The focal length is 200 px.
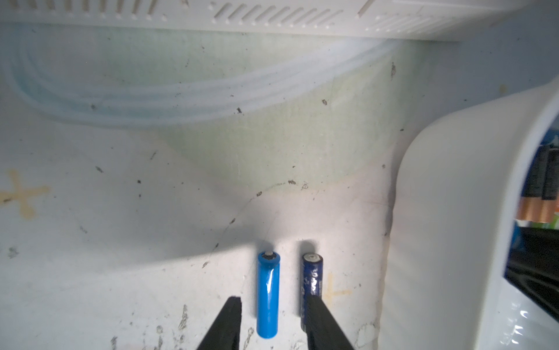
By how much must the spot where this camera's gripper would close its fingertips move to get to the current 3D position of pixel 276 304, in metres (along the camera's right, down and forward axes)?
(0.002, 0.018, 0.026)

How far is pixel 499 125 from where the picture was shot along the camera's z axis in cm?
7.4

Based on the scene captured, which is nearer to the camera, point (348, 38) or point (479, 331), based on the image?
point (479, 331)

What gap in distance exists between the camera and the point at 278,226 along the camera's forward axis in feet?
0.402

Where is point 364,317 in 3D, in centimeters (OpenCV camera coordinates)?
(6.7, 9.1, 14.4)

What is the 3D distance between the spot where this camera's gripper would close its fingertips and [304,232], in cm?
4.3

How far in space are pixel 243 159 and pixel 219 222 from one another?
38 millimetres

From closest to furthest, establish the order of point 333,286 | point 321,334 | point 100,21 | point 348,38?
1. point 321,334
2. point 100,21
3. point 348,38
4. point 333,286

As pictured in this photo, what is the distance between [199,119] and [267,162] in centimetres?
4.2

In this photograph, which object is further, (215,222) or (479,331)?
(215,222)

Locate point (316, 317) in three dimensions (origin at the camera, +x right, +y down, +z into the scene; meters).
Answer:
(0.016, 0.047, 0.074)

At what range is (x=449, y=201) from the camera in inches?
3.39

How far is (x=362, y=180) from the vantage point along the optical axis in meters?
0.126

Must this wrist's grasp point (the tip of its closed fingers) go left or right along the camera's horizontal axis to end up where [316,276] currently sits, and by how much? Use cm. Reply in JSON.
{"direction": "right", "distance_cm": 2.5}

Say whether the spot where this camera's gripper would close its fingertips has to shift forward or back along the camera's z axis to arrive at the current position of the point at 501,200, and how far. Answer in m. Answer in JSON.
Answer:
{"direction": "back", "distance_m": 0.029}

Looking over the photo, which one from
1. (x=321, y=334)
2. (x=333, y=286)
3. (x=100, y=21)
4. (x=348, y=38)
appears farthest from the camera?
(x=333, y=286)

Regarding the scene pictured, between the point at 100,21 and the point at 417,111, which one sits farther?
the point at 417,111

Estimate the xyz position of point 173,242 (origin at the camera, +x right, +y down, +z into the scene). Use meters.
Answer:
(-0.058, 0.031, 0.114)

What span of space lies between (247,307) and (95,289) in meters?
0.089

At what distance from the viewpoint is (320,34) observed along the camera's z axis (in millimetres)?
107

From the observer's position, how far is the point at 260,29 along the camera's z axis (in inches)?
3.88

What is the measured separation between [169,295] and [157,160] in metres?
0.076

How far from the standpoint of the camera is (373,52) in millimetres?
114

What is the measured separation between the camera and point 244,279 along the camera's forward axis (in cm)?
12.5

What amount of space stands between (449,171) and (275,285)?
0.104 m

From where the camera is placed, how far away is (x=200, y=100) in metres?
0.104

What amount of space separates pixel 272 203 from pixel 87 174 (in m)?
0.099
